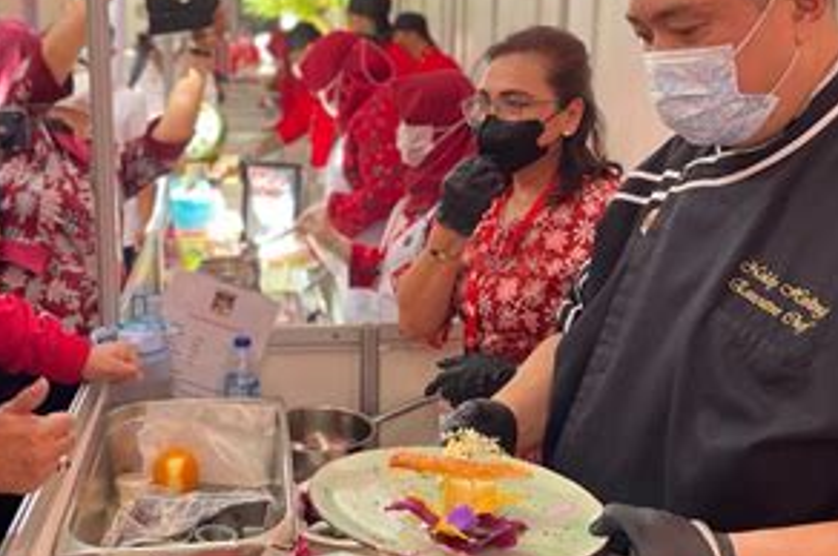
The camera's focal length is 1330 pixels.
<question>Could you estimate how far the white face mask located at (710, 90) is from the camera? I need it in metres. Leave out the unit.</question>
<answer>1.15</answer>
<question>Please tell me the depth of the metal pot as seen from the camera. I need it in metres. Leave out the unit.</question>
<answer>1.92</answer>
